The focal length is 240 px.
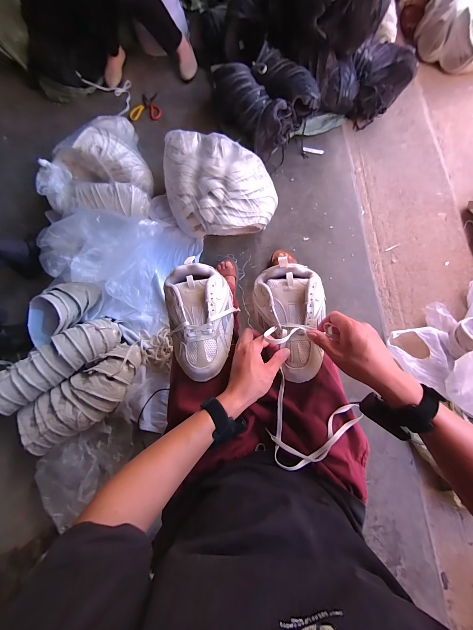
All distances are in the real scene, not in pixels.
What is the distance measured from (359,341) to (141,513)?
0.351 m

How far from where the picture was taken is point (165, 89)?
1.178 metres

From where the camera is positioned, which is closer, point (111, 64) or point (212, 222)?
point (212, 222)

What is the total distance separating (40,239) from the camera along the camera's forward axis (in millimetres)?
878

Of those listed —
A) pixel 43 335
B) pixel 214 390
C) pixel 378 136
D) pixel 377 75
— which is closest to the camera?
pixel 214 390

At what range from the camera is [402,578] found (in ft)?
2.256

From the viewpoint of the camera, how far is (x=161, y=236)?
1.027 meters

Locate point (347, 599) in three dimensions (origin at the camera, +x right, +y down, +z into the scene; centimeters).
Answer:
(10.0, 25.6, 22.0)

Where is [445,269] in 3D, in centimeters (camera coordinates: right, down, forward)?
(79.3, -17.4, 92.7)

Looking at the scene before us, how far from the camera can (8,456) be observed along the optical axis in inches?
32.33

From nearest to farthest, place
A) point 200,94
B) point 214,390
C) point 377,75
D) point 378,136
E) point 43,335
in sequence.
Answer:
point 214,390 → point 43,335 → point 377,75 → point 378,136 → point 200,94

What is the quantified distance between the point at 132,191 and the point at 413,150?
46.56 inches

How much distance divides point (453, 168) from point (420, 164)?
14.5 centimetres

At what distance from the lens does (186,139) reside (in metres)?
0.925

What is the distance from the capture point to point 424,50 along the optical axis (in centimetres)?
111.9

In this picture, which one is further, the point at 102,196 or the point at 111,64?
the point at 111,64

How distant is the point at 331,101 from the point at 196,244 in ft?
2.713

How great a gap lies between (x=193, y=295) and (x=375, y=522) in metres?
0.877

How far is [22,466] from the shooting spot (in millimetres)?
831

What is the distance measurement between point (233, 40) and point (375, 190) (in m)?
0.929

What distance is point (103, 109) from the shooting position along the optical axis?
1.194 m

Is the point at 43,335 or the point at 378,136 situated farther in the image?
the point at 378,136

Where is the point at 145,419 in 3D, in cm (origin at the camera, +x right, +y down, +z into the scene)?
(-31.3, 36.0, 83.9)
